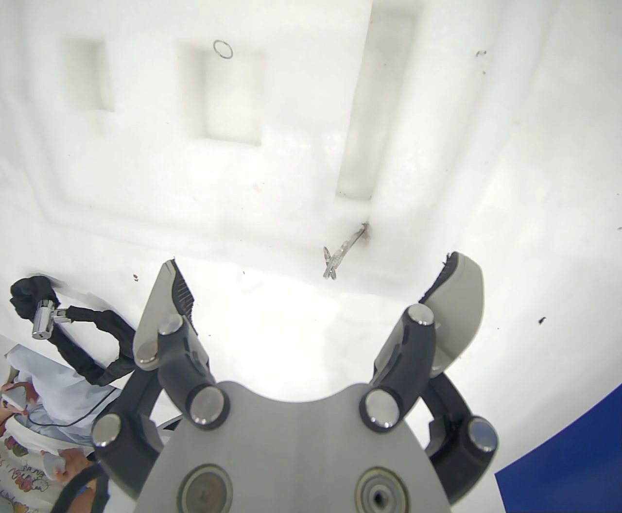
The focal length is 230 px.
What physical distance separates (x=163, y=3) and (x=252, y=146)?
0.281 ft

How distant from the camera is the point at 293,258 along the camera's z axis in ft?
0.672

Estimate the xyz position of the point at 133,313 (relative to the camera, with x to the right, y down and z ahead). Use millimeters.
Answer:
(-215, 82, 290)

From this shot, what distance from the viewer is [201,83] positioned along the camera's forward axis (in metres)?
0.124

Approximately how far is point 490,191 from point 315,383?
270 mm

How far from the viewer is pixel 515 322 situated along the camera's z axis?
0.189 meters

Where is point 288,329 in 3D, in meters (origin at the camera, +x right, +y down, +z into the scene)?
(-0.016, 0.086, 0.248)

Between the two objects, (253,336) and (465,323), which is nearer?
(465,323)

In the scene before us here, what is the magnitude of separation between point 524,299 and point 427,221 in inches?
5.20

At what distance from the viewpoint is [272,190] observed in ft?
0.466

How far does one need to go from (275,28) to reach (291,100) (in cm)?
3.3

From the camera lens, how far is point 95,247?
247 mm

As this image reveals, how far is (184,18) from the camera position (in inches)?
4.35

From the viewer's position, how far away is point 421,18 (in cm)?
9.3

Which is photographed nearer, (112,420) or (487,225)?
(112,420)

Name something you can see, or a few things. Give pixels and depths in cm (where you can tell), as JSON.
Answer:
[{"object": "thin wire ring", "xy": [223, 49]}, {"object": "small silver key", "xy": [339, 252], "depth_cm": 14.9}]

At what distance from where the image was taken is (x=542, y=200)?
0.143m

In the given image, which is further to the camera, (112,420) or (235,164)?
(235,164)
